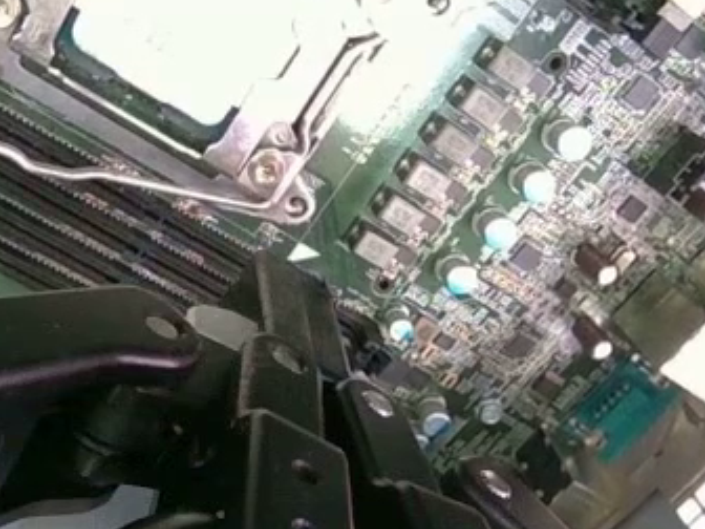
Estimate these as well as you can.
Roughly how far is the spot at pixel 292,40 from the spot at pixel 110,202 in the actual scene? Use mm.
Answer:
59
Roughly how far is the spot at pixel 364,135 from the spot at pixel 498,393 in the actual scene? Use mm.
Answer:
88
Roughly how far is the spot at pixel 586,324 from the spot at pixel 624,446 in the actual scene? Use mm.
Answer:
38
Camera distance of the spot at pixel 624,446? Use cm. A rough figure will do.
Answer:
25
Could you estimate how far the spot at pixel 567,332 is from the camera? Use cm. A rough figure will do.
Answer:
24
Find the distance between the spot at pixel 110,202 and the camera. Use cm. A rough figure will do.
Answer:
20
